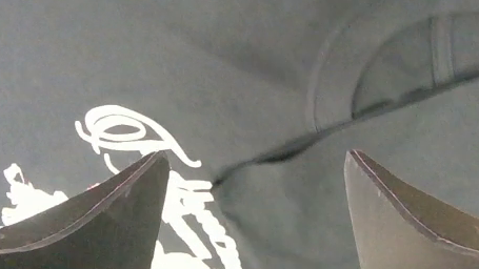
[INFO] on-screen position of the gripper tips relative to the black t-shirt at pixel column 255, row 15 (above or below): below
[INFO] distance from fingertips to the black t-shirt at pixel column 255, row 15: 12.0 cm
